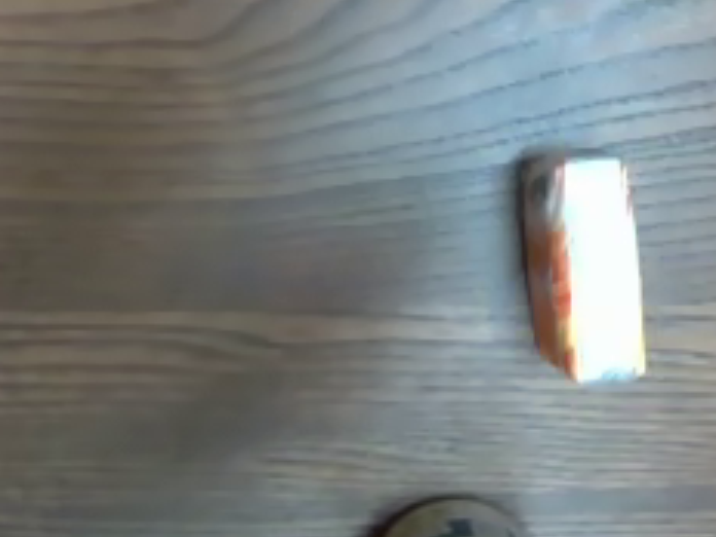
What's the camera depth reading for the spot at <245, 121>? Answer: About 0.368 metres.
What's the camera depth reading for the spot at <233, 291>? Answer: About 0.376 metres.
What's the camera depth reading for the spot at <683, 464>? Answer: About 0.386 metres.
